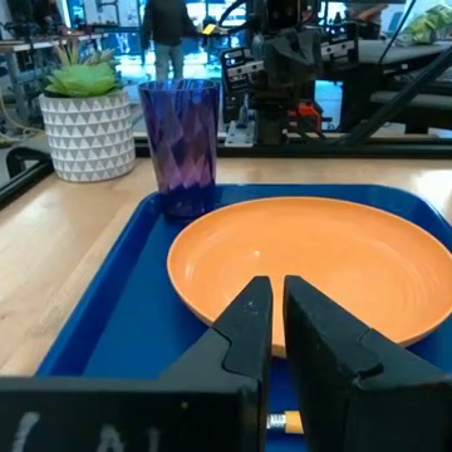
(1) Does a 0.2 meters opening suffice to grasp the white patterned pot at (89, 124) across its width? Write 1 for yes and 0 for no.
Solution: 1
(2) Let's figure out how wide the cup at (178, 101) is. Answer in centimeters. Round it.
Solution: Approx. 8 centimeters.
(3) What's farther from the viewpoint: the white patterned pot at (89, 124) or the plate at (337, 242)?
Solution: The white patterned pot.
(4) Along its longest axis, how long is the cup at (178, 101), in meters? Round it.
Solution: Approx. 0.16 meters.
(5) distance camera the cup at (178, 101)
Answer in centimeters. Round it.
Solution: Approx. 43 centimeters.
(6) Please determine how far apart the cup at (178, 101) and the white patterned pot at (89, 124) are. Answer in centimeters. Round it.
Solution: Approx. 23 centimeters.
